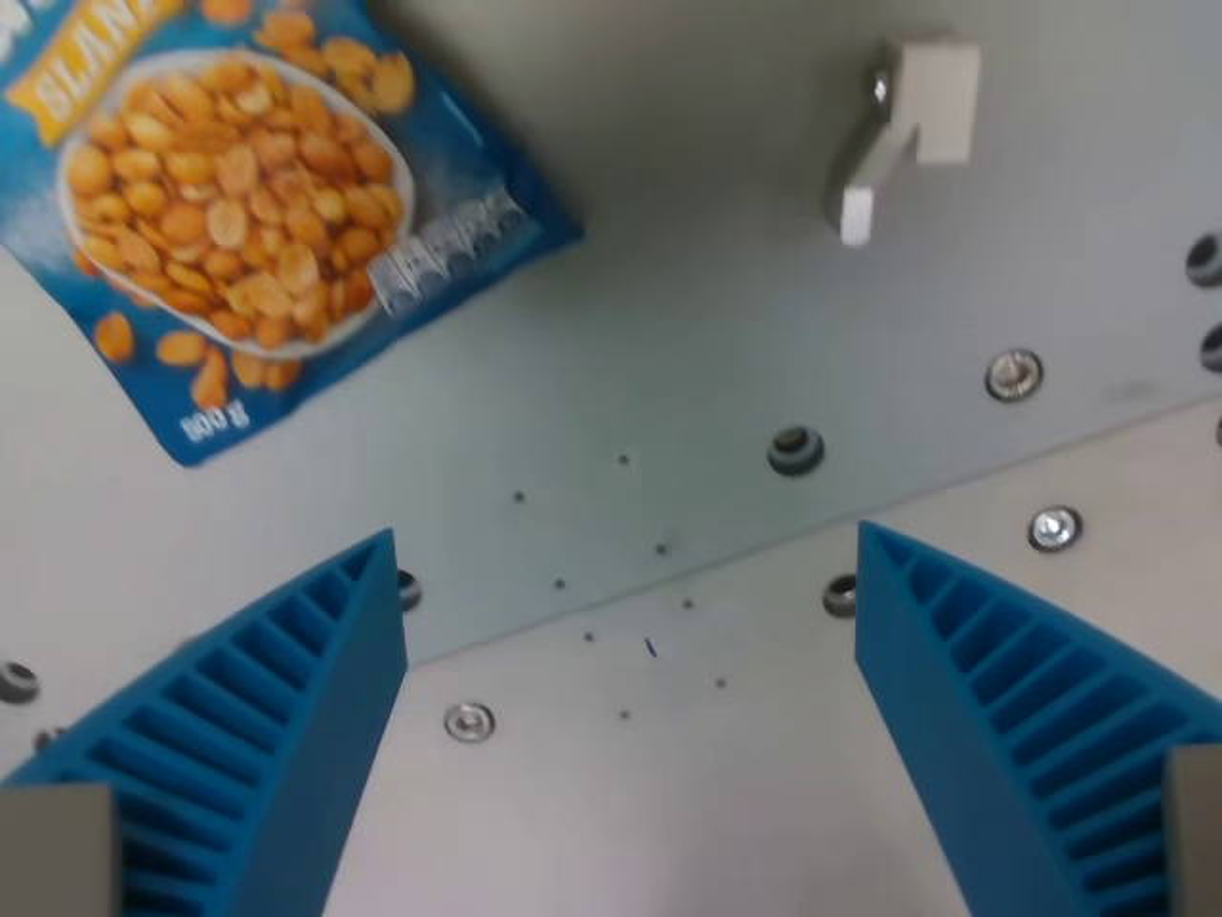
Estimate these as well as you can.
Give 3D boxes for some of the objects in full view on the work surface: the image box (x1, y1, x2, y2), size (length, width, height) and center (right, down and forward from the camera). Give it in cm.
1. white metal bracket: [829, 40, 981, 246]; [5.6, 2.9, 2.2]; [7.8, -8.6, 31.4] cm

